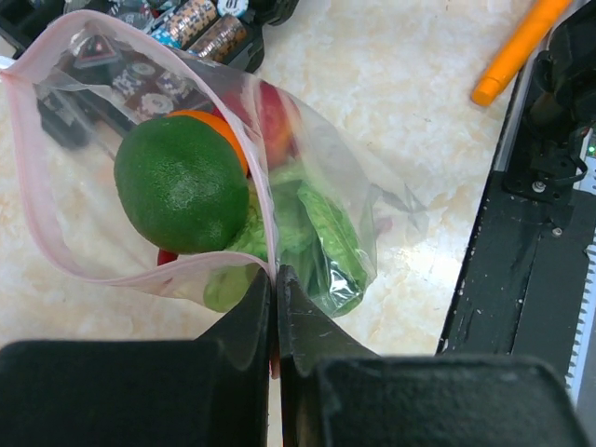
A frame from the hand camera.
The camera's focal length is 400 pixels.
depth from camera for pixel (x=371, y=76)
~20.5 inches
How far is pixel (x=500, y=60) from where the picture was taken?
~19.4 inches
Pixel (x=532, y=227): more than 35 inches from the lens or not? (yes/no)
No
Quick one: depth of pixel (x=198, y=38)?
~19.0 inches
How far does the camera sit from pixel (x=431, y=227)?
~18.0 inches
